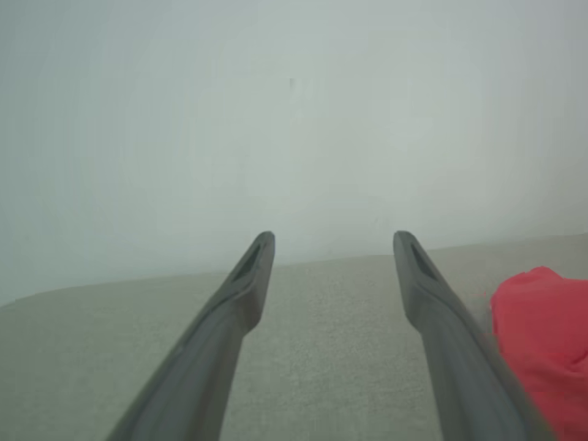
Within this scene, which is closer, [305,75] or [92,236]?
[305,75]

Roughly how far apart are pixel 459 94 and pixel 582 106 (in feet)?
0.95

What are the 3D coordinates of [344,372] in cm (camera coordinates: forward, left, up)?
(23.7, -4.2, -12.7)

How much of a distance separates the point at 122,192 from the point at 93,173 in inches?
1.96

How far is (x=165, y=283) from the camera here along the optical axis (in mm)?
396

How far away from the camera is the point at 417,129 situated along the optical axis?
52.8 cm

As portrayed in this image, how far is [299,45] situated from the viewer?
0.47m

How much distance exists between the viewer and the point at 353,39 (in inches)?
18.70

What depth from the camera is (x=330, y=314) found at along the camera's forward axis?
1.003ft

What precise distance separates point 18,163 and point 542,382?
0.71m

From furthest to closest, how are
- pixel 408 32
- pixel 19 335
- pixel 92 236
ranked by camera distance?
pixel 92 236 → pixel 408 32 → pixel 19 335

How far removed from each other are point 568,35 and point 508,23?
0.451 feet

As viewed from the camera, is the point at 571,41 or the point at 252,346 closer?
the point at 252,346

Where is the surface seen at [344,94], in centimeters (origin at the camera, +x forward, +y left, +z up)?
(50.0, -8.7, 21.3)

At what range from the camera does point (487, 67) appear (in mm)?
499

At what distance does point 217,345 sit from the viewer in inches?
2.65

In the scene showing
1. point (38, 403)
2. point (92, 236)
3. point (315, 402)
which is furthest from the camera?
point (92, 236)

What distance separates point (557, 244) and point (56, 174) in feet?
2.73

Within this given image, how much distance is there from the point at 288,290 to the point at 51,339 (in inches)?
9.73

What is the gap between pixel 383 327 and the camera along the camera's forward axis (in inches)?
11.06

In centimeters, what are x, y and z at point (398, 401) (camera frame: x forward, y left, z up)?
(20.8, -7.9, -13.7)

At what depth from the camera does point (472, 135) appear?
0.54m

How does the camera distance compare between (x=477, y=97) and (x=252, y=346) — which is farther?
(x=477, y=97)
